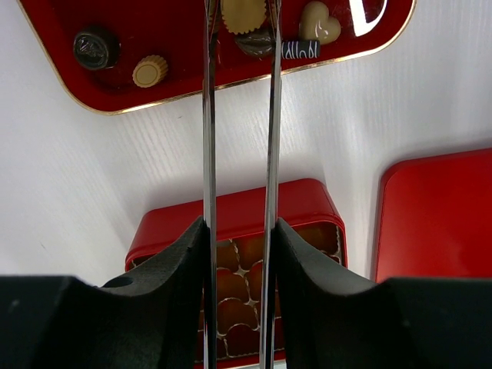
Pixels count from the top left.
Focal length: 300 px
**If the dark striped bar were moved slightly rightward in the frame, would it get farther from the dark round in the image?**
yes

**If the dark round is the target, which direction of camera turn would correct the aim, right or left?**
left

